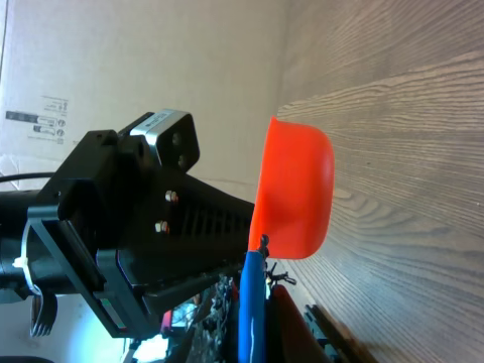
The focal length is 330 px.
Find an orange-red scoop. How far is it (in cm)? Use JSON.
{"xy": [292, 211], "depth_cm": 13.5}
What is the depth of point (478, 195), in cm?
28.2
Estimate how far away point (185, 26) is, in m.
0.79
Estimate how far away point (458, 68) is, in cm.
31.8
